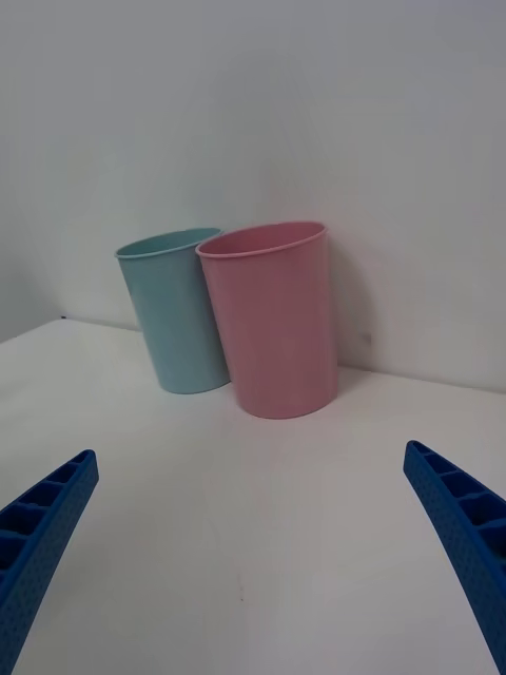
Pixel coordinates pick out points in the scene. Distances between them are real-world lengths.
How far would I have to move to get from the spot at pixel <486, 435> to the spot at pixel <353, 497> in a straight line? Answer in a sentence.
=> The direct distance between the spot at pixel <486, 435> and the spot at pixel <353, 497> works out to 17.1 centimeters.
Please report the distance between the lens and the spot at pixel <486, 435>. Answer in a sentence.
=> In this image, the depth of the spot at pixel <486, 435> is roughly 44.9 centimeters.
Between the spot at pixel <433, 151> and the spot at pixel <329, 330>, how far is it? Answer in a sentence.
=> Measured point to point, the spot at pixel <329, 330> and the spot at pixel <433, 151> are 23.4 centimeters apart.
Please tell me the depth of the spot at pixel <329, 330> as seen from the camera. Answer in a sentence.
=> The range from the camera to the spot at pixel <329, 330> is 53.6 centimeters.
